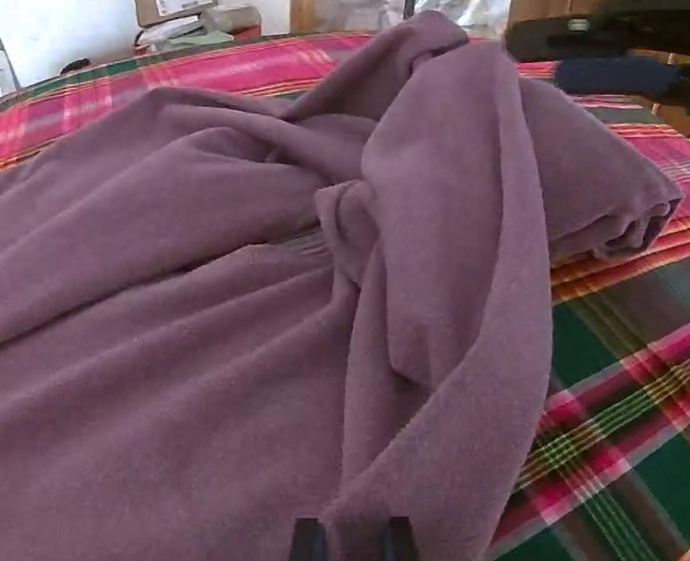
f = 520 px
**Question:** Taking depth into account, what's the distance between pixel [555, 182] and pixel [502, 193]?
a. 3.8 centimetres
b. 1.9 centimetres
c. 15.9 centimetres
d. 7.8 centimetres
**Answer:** a. 3.8 centimetres

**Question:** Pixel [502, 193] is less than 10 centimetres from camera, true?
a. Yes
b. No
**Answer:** b. No

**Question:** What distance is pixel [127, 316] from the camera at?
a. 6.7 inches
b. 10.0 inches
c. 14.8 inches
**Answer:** a. 6.7 inches

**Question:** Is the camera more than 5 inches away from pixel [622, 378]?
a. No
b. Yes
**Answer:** b. Yes

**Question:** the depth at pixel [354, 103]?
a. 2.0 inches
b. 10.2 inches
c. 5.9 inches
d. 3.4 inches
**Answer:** b. 10.2 inches

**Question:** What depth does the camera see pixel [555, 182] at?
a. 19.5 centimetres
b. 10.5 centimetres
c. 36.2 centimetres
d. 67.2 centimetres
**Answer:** a. 19.5 centimetres

